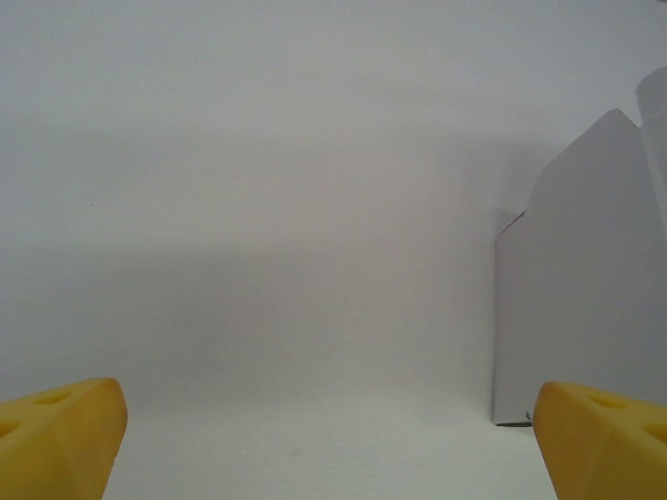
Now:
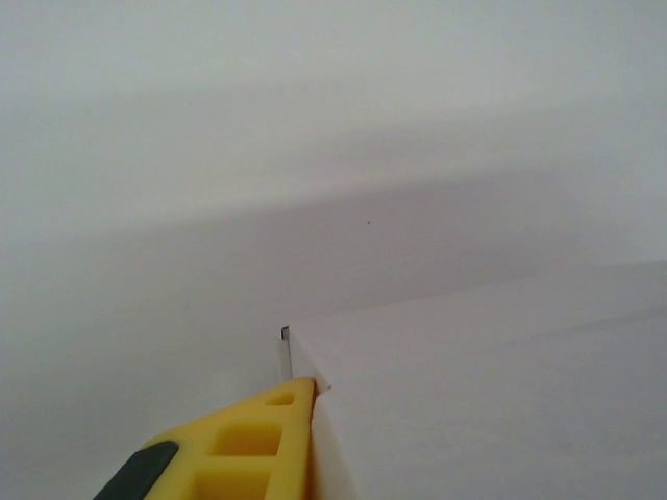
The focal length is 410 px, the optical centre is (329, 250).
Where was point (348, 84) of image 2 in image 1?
[478, 70]
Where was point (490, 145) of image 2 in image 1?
[561, 123]
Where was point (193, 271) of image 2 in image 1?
[396, 151]
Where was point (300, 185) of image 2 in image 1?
[452, 120]
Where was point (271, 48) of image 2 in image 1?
[432, 38]
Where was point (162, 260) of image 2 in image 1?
[379, 142]
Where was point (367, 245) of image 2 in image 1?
[490, 160]
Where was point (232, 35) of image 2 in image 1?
[409, 26]
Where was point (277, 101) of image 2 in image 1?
[437, 70]
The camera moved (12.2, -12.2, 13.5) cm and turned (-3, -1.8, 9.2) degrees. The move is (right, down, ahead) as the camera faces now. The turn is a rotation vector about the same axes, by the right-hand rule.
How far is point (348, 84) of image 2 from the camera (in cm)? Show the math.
Match in image 1: (478, 70)
Lens distortion: small
With the camera's turn undone = (478, 70) rotated by (3, 1.8, -9.2) degrees = (463, 18)
Disparity in x = 463 - 348 = 115 px
Pixels from centre = 463 - 329 = 134 px
Depth = (focal length * move right - pixels from centre * move ahead) / disparity = (410 * 12.2 - 134 * 13.5) / 115 = (5002 - 1809) / 115 = 3193 / 115 = 27.8 cm
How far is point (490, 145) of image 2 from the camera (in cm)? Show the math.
Match in image 1: (561, 123)
Lens distortion: small
With the camera's turn undone = (561, 123) rotated by (3, 1.8, -9.2) degrees = (557, 58)
Disparity in y = 58 - 145 = -87 px
Pixels from centre = 58 - 250 = -192 px
Depth = (focal length * move down - pixels from centre * move ahead) / disparity = (410 * (-12.2) - (-192) * 13.5) / (-87) = (-5002 - (-2592)) / (-87) = -2410 / (-87) = 27.7 cm
